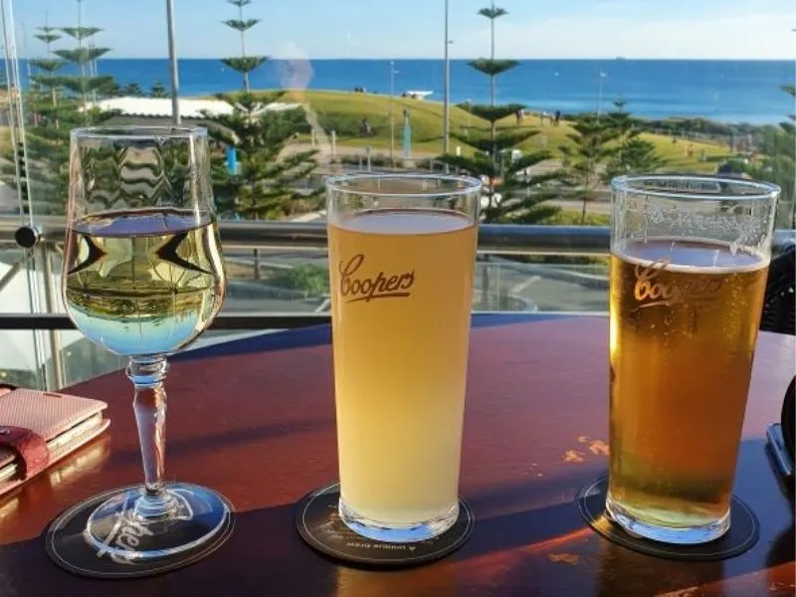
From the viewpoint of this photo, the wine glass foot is 62.1 centimetres away.
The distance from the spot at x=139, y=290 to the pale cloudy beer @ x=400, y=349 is 11.6 centimetres.
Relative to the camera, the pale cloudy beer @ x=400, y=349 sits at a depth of 59.7 centimetres.
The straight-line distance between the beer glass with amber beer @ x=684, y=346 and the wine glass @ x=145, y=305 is 23.3 centimetres.
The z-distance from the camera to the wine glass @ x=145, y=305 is 60.1 centimetres.
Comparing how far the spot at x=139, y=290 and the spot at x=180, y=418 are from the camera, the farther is the spot at x=180, y=418.
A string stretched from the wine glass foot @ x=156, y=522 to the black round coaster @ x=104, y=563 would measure 3.9 centimetres.
